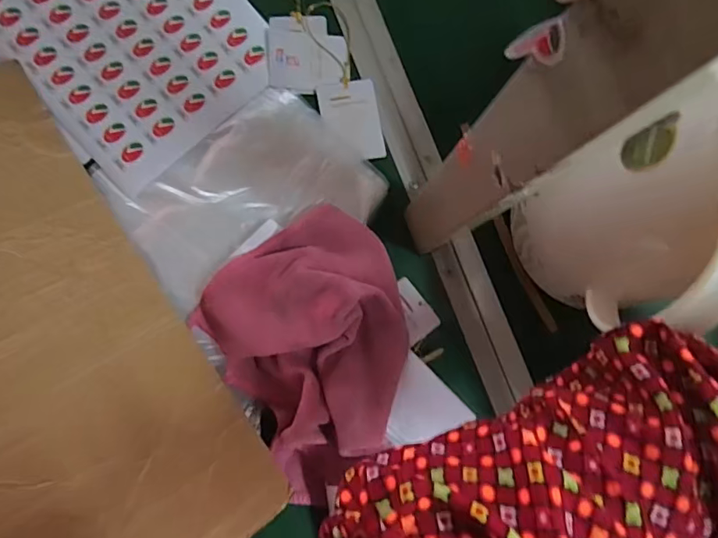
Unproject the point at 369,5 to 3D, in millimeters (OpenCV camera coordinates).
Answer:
(10, -245, 463)

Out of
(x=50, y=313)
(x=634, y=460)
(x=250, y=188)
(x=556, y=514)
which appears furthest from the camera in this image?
(x=250, y=188)

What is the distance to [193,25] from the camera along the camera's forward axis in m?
0.447

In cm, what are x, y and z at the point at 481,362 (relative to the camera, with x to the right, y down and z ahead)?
(10.8, 8.2, 43.7)

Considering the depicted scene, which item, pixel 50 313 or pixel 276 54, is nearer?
pixel 50 313

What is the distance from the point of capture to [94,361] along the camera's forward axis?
37.1 cm

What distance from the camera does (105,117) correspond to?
429 millimetres

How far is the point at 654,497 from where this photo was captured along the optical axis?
0.704 ft

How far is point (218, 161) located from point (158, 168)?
5.1 centimetres

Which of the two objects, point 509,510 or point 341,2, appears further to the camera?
point 341,2

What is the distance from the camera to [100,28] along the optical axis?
43.9 cm

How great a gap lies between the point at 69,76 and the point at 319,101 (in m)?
0.215

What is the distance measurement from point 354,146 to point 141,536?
33.5 centimetres

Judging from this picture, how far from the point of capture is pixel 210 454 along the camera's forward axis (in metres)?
0.368

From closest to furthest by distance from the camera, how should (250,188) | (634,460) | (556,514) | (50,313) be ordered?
(556,514)
(634,460)
(50,313)
(250,188)

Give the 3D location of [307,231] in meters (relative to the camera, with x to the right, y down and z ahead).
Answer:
(-0.044, -0.031, 0.421)

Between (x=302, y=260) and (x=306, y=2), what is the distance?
0.796 ft

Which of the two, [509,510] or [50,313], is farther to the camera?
[50,313]

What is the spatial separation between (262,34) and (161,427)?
342 millimetres

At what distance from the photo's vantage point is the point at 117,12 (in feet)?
1.451

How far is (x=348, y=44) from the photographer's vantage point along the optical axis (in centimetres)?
45.7

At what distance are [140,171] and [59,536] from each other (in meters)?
0.275

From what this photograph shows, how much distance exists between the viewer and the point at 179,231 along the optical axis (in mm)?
417
